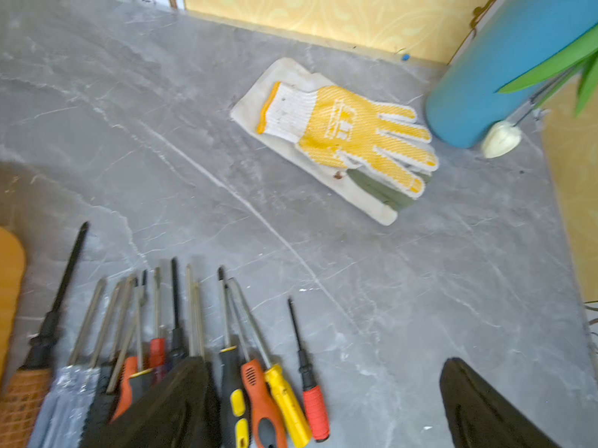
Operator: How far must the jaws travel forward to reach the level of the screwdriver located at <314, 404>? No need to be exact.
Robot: 0.08 m
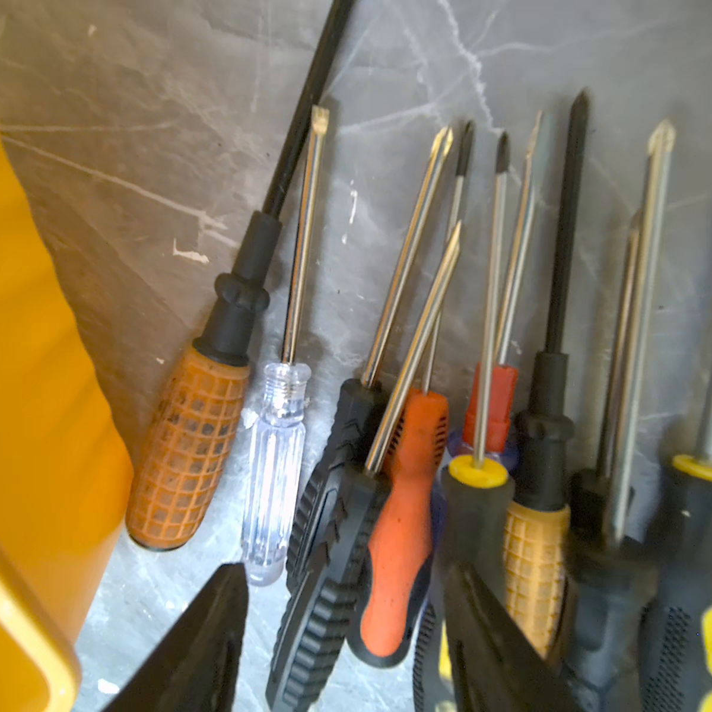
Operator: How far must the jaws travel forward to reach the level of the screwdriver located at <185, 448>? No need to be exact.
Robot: 0.03 m
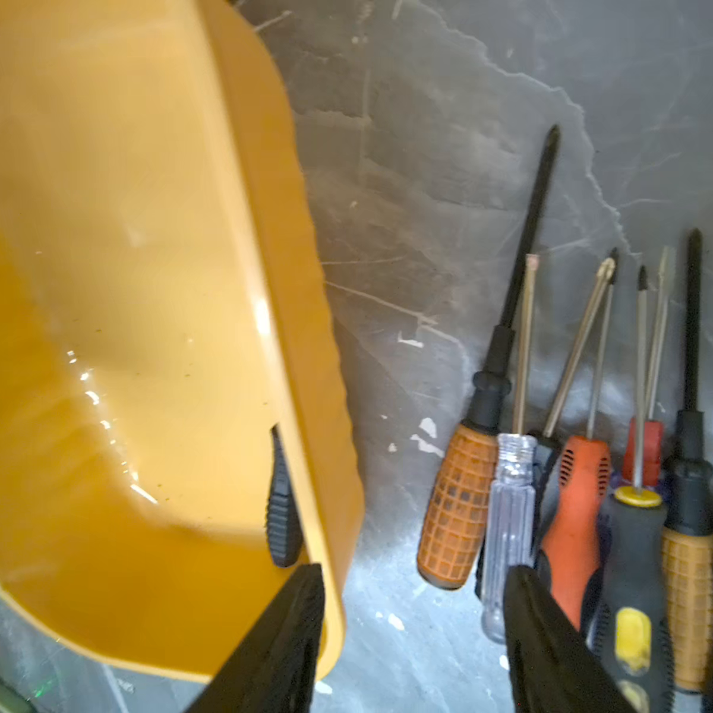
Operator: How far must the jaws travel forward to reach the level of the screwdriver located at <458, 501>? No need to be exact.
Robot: 0.06 m
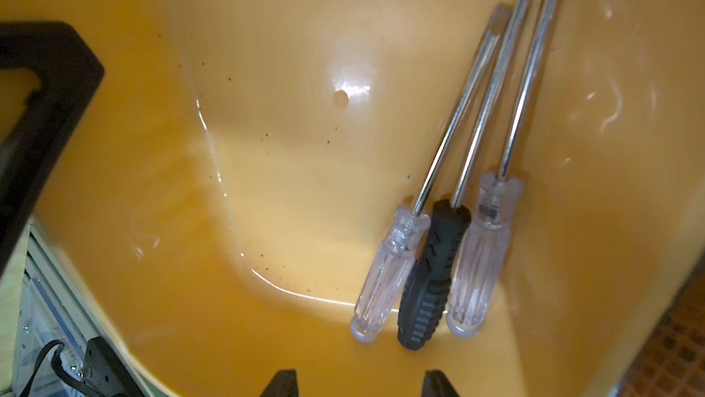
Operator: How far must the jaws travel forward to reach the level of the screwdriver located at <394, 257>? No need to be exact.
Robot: 0.06 m
